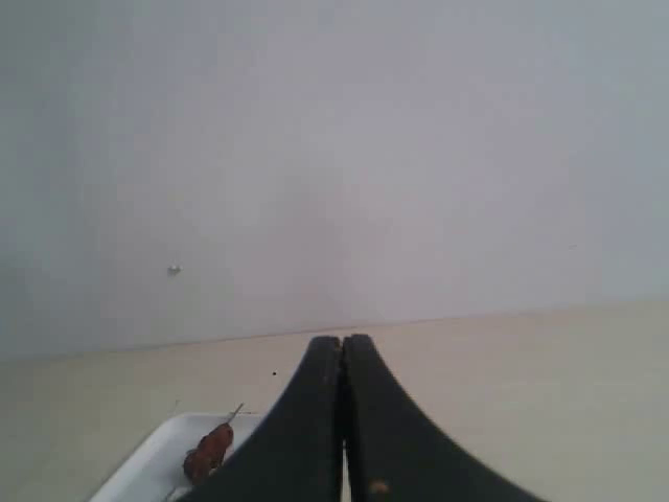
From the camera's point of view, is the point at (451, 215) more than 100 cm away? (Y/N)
N
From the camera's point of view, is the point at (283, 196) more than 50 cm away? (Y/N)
Y
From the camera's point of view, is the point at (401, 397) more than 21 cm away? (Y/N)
N
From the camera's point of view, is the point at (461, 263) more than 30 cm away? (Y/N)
Y
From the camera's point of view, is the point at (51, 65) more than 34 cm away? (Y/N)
Y
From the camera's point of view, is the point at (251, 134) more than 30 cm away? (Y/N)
Y
